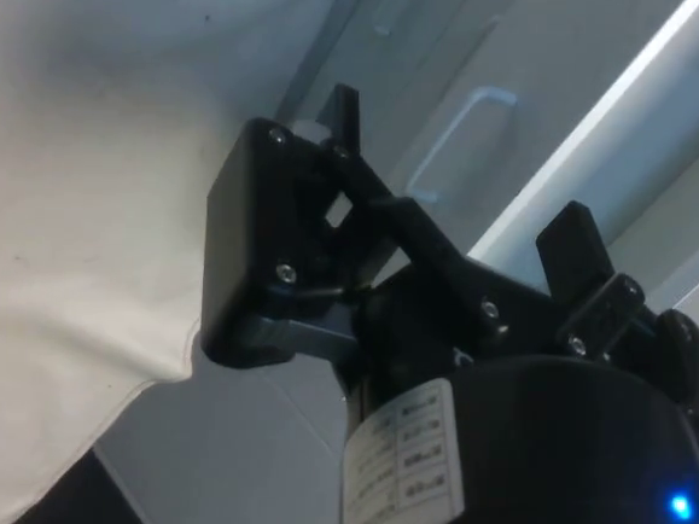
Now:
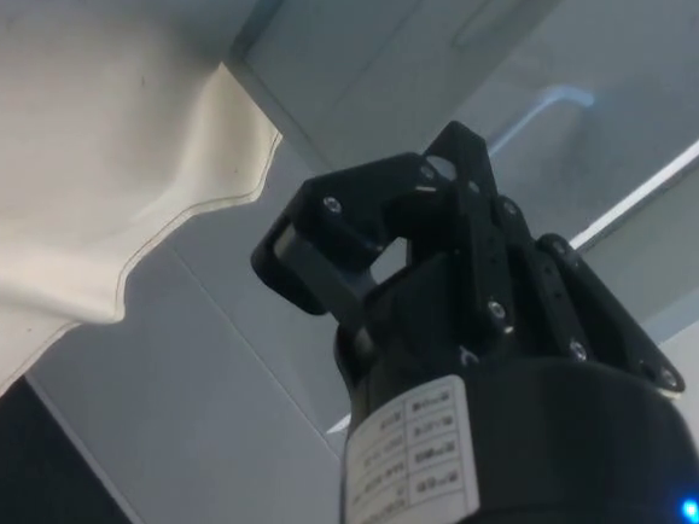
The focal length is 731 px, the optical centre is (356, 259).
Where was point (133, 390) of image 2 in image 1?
[205, 475]
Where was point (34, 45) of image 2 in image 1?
[116, 114]
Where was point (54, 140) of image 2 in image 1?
[132, 198]
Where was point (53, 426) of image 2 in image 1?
[131, 514]
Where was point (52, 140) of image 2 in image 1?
[130, 198]
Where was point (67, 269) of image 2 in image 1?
[142, 324]
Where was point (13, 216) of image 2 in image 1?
[98, 267]
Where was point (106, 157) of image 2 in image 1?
[174, 216]
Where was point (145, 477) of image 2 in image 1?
out of view
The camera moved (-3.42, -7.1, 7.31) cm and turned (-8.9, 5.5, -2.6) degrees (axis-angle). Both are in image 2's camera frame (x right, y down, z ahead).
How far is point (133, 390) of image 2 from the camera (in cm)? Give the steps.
In image 1: (205, 475)
Lens distortion: small
Without the rotation = (205, 475) rotated by (8.9, -5.5, 2.6) degrees = (129, 351)
Disparity in y = 351 - 390 = -39 px
Pixels from centre = 351 - 259 = 92 px
Depth = (focal length · move down - pixels from centre · move ahead) / disparity = (731 · (-7.1) - 92 · 7.31) / (-39) = (-5190.1 - 672.52) / (-39) = -5862.62 / (-39) = 150.3 cm
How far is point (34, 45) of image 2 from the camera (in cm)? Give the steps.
In image 1: (116, 114)
Lens distortion: small
Without the rotation = (116, 114) rotated by (8.9, -5.5, 2.6) degrees = (32, -31)
Disparity in y = -31 - 45 = -76 px
Pixels from centre = -31 - 259 = -290 px
Depth = (focal length · move down - pixels from centre · move ahead) / disparity = (731 · (-7.1) - (-290) · 7.31) / (-76) = (-5190.1 - (-2119.9)) / (-76) = -3070.2 / (-76) = 40.4 cm
